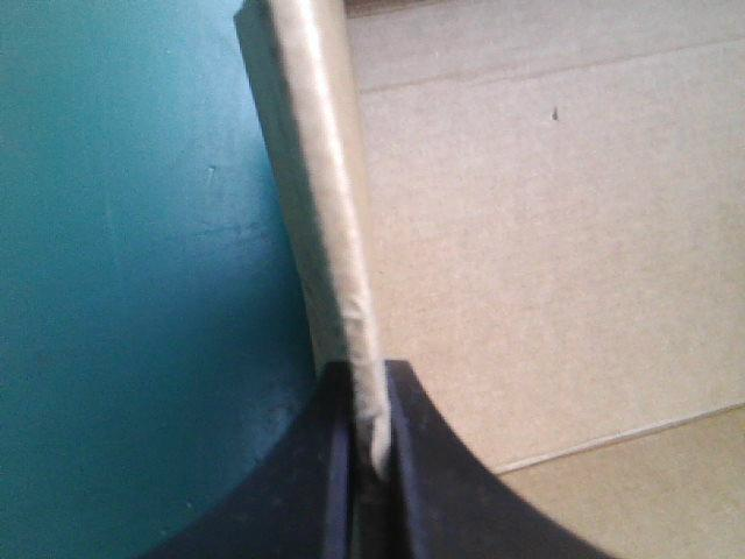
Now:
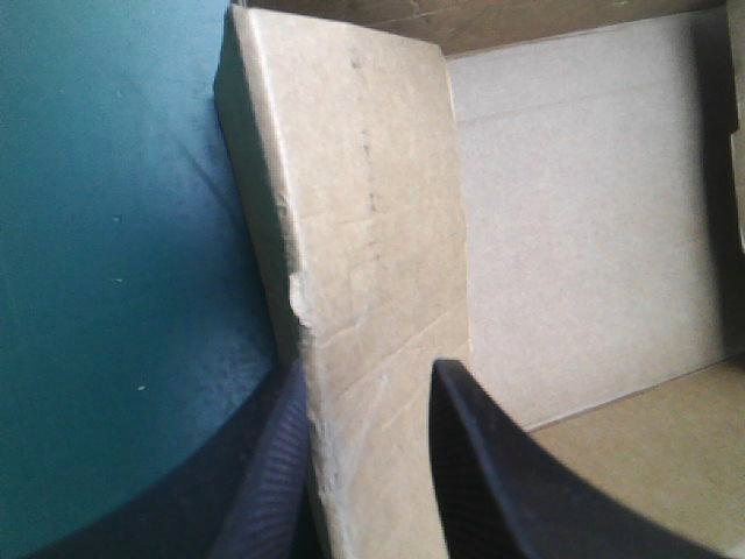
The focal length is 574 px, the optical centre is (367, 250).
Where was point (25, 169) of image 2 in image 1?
[121, 119]
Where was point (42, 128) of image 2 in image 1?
[138, 83]
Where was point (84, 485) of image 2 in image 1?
[160, 424]
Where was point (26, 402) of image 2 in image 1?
[111, 338]
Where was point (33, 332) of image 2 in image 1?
[121, 271]
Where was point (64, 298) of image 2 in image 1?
[150, 240]
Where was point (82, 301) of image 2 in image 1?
[166, 243]
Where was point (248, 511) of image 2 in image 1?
on the gripper
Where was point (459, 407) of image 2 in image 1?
on the gripper
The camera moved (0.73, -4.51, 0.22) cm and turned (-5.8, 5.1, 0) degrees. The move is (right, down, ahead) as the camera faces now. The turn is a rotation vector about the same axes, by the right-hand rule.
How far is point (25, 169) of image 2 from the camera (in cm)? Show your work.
Match in image 1: (121, 119)
Lens distortion: small
Corrected for the turn = (121, 119) rotated by (5.8, -5.1, 0) degrees = (49, 49)
Parallax in y = 49 - 169 = -120 px
Pixels from centre = 49 - 250 = -201 px
Depth = (focal length · move down - pixels from centre · move ahead) / parallax = (574 · (-4.51) - (-201) · 0.22) / (-120) = (-2588.74 - (-44.22)) / (-120) = -2544.52 / (-120) = 21.2 cm
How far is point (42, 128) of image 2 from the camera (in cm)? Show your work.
Match in image 1: (138, 83)
Lens distortion: small
Corrected for the turn = (138, 83) rotated by (5.8, -5.1, 0) degrees = (67, 9)
Parallax in y = 9 - 128 = -119 px
Pixels from centre = 9 - 250 = -241 px
Depth = (focal length · move down - pixels from centre · move ahead) / parallax = (574 · (-4.51) - (-241) · 0.22) / (-119) = (-2588.74 - (-53.02)) / (-119) = -2535.72 / (-119) = 21.3 cm
